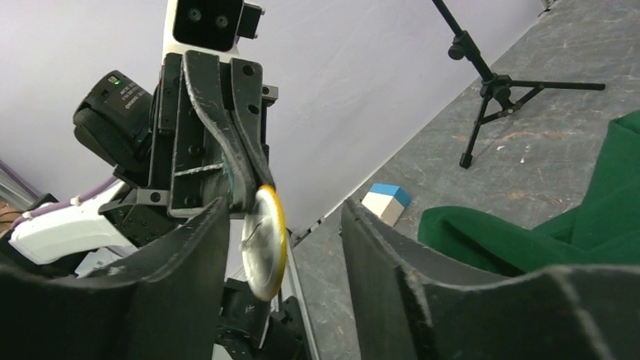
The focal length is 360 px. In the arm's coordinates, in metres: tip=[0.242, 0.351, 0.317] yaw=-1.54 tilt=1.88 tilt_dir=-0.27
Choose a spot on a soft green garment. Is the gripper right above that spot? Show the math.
Soft green garment: at (590, 236)
Where the gripper would land: (285, 203)
Gap right in the picture ≈ 0.125 m
Gap up in the picture ≈ 0.138 m, ignoring height (the point only appears below the landing spot because of the viewpoint)
Picture right, in the arm's axes = (cos(yaw), sin(yaw)) = (cos(-1.54), sin(-1.54)) = (0.031, -1.000)
Picture up, in the arm's axes = (-sin(yaw), cos(yaw)) = (1.000, 0.031)
Move = gap right × picture right + gap up × picture up = 0.125 × (0.031, -1.000) + 0.138 × (1.000, 0.031) = (0.142, -0.121) m
Target = tip + move = (0.242, 0.351) + (0.142, -0.121) = (0.384, 0.230) m
Length of the move = √(0.142² + (-0.121)²) = 0.187 m
Lined up (within 0.02 m)? 0.187 ≥ 0.02, so no
